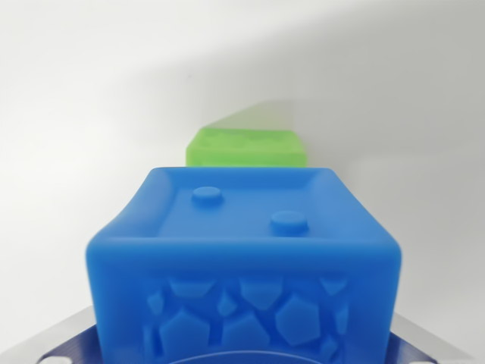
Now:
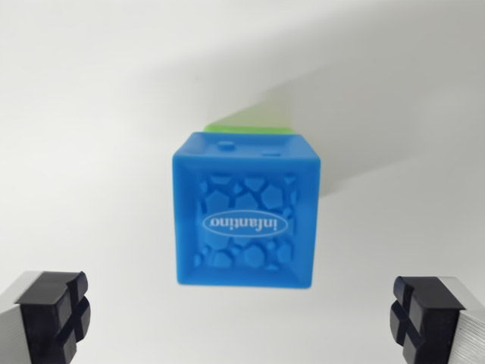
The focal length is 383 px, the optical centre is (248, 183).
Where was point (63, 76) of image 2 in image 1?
[45, 77]
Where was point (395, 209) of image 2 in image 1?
[403, 217]
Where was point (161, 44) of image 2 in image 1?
[150, 42]
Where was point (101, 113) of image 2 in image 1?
[86, 117]
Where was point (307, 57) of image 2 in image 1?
[308, 54]
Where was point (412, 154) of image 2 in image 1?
[422, 158]
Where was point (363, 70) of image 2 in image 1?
[369, 68]
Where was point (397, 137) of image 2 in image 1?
[406, 140]
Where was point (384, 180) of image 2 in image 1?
[392, 186]
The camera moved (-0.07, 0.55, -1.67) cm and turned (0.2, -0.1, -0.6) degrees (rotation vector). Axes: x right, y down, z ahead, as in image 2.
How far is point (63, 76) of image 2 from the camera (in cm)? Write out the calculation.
In image 1: (45, 77)
Lens distortion: small
With the camera's turn undone = (45, 77) rotated by (-0.2, 0.1, 0.6) degrees = (47, 76)
Shift in x = 47 − 63 = -16 px
Pixels from centre = 47 − 248 = -201 px
Depth = (focal length × move right − pixels from centre × move ahead) ÷ shift = (383 × (-0.07) − (-201) × (-1.67)) ÷ (-16) = (-26.81 − 335.67) ÷ (-16) = -362.48 ÷ (-16) = 22.7 cm
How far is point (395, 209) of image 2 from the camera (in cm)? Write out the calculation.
In image 1: (403, 217)
Lens distortion: small
With the camera's turn undone = (403, 217) rotated by (-0.2, 0.1, 0.6) degrees = (403, 220)
Shift in y = 220 − 209 = 11 px
Pixels from centre = 220 − 183 = 37 px
Depth = (focal length × move down − pixels from centre × move ahead) ÷ shift = (383 × 0.55 − 37 × (-1.67)) ÷ 11 = (210.65 − (-61.79)) ÷ 11 = 272.44 ÷ 11 = 24.8 cm
